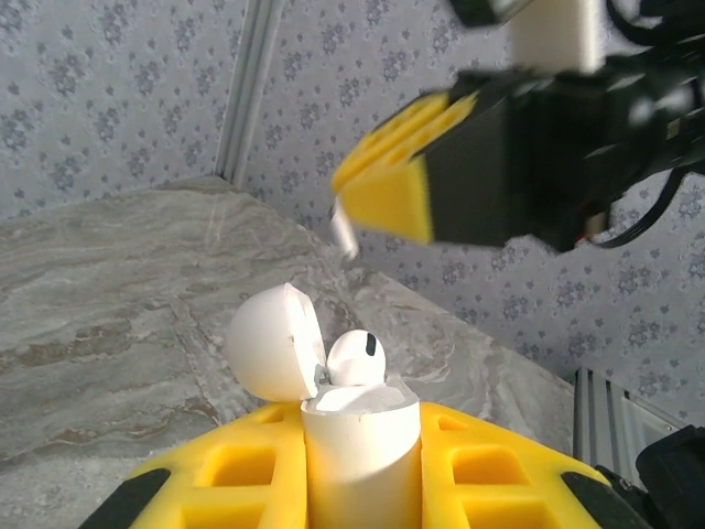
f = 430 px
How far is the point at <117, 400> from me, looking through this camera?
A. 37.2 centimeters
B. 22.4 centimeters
A
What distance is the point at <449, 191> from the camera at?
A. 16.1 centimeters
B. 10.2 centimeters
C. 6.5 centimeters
A
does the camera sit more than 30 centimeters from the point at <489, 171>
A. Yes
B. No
B
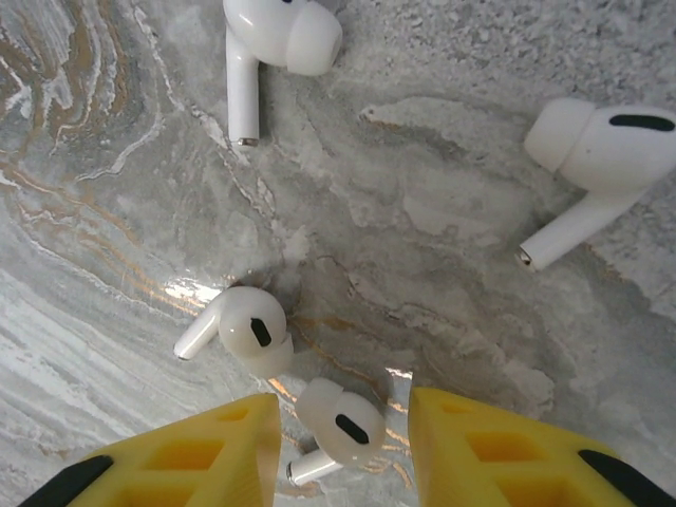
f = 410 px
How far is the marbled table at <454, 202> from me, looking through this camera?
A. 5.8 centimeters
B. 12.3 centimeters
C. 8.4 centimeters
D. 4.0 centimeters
C
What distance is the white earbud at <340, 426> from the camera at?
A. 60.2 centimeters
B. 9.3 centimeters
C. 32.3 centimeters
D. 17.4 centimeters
B
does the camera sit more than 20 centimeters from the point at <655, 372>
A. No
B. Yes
A
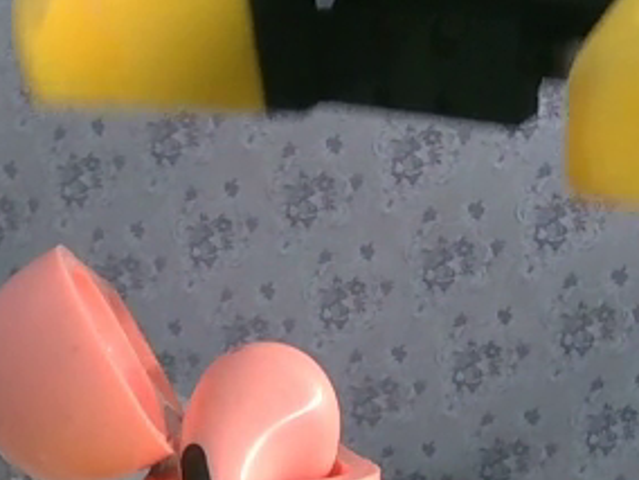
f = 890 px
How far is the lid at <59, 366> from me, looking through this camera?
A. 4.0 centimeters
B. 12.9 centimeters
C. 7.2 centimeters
C
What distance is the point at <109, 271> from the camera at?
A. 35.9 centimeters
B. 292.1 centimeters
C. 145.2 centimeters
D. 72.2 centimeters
D
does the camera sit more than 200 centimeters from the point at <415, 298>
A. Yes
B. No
B
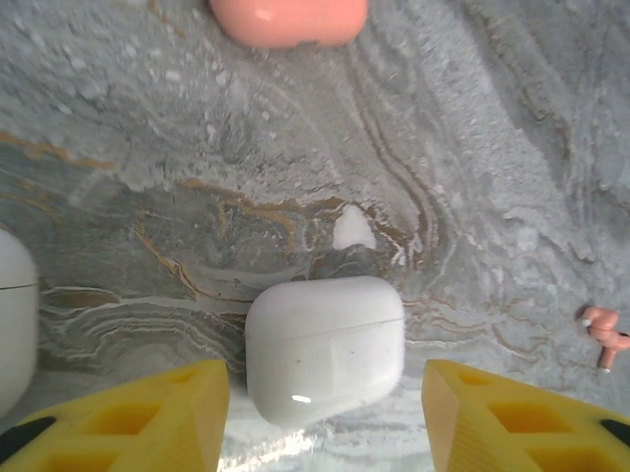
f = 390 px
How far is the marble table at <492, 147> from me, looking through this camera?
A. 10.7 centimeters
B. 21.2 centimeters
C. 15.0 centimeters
B
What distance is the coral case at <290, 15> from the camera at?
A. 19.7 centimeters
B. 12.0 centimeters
B
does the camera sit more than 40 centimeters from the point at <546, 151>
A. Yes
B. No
B
